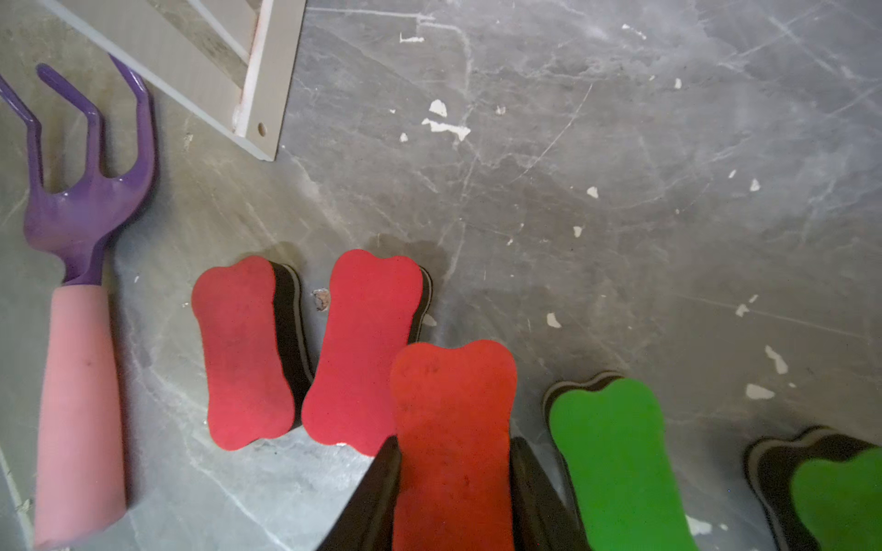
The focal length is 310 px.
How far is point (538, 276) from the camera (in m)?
0.14
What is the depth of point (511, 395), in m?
0.09
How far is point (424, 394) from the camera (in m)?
0.09
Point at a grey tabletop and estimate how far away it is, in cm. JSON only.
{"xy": [621, 191], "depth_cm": 13.6}
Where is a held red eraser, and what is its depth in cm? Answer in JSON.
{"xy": [453, 405], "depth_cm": 8.9}
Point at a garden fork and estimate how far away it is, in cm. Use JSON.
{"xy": [81, 382], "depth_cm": 13.5}
